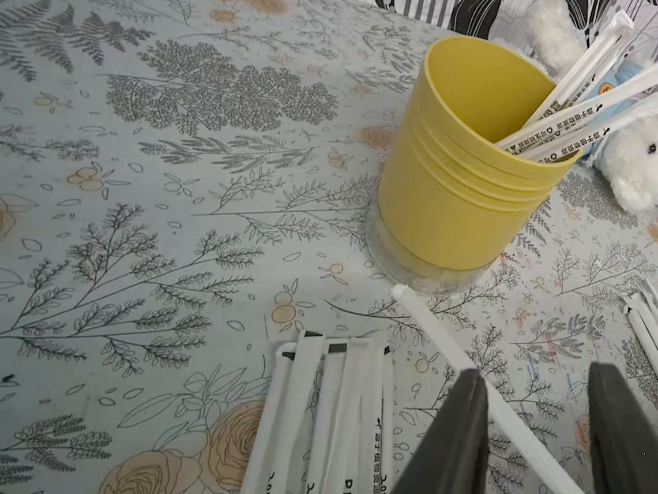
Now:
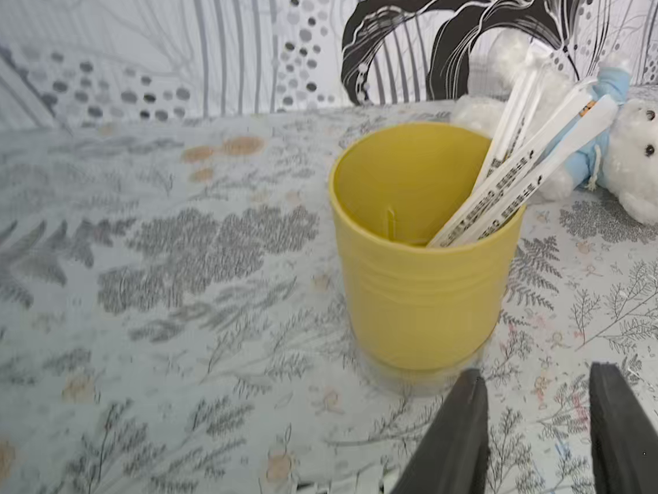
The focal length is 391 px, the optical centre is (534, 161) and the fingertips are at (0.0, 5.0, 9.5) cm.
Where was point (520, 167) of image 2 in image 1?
[584, 116]
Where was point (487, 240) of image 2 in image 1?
[554, 167]
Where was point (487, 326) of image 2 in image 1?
[497, 250]
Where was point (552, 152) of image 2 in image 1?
[621, 113]
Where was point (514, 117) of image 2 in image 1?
[584, 70]
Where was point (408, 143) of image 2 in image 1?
[477, 59]
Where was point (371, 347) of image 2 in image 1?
[395, 229]
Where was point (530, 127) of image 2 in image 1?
[598, 85]
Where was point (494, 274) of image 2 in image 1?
[534, 202]
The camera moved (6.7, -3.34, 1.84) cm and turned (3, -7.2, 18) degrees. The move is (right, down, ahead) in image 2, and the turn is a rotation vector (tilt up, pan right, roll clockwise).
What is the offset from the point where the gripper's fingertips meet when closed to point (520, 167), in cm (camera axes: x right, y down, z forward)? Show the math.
Same point in image 1: (584, 116)
Lens distortion: small
Without the rotation = (584, 116) rotated by (-3, 7.2, -18) degrees = (620, 114)
Disparity in x = 620 - 520 = 100 px
Pixels from centre = 620 - 534 = 86 px
Depth = (focal length × move right - pixels from centre × move ahead) / disparity = (391 × 6.7 - 86 × 1.84) / 100 = (2619.7 - 158.24) / 100 = 2461.46 / 100 = 24.6 cm
Right of the camera = (x - centre x) × depth / focal length = (520 - 534) × 24.6 / 391 = -0.9 cm
Down from the camera = (y - centre y) × depth / focal length = (167 - 161) × 24.6 / 391 = 0.4 cm
Offset = (right, down, depth) - fingertips = (-0.9, 0.4, 24.6) - (0.0, 5.0, 9.5) = (-0.9, -4.6, 15.1) cm
Is that point where the fingertips would close? no
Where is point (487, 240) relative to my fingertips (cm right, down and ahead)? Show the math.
Same point in image 1: (554, 167)
Lens distortion: small
Without the rotation = (554, 167) rotated by (-3, 7.2, -18) degrees = (607, 173)
Disparity in x = 607 - 487 = 120 px
Pixels from centre = 607 - 534 = 73 px
Depth = (focal length × move right - pixels from centre × move ahead) / disparity = (391 × 6.7 - 73 × 1.84) / 120 = (2619.7 - 134.32) / 120 = 2485.38 / 120 = 20.7 cm
Right of the camera ≈ -2.5 cm
Down from the camera ≈ 4.0 cm
Offset = (right, down, depth) - fingertips = (-2.5, 4.0, 20.7) - (0.0, 5.0, 9.5) = (-2.5, -1.0, 11.2) cm
Is that point where the fingertips would close? no
